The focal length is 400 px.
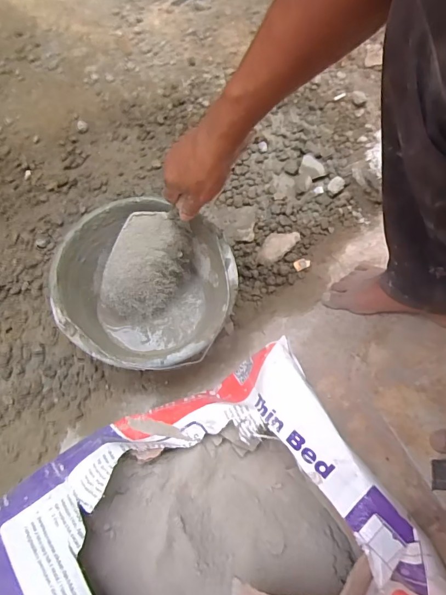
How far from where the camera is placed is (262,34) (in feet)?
1.15

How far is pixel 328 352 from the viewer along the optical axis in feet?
1.98

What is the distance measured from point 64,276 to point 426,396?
0.54m

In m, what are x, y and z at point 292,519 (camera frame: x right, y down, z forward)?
(0.086, 0.276, 0.493)

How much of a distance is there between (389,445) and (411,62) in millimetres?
467

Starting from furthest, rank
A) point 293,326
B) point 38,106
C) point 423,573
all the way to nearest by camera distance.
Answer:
point 38,106 → point 293,326 → point 423,573

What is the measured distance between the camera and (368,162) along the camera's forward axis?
0.73 meters

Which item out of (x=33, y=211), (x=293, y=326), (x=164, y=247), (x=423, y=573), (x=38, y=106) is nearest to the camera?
(x=423, y=573)

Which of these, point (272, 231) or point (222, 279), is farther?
point (272, 231)

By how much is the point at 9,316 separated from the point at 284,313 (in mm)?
453

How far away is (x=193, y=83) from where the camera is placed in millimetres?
856

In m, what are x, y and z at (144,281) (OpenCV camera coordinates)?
(-0.113, -0.023, 0.577)

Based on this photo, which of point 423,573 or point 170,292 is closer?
point 423,573

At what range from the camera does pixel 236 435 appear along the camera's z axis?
0.50m

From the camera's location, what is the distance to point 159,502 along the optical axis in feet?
1.60

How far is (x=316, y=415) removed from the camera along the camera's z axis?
437mm

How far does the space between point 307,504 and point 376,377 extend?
0.21m

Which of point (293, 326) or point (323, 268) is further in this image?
point (323, 268)

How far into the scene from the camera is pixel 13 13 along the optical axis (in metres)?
0.87

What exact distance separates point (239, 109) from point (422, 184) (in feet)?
0.61

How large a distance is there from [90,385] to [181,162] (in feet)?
1.22

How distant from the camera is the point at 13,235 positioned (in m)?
0.70

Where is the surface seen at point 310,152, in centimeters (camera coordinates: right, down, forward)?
(17.8, -29.5, 80.8)
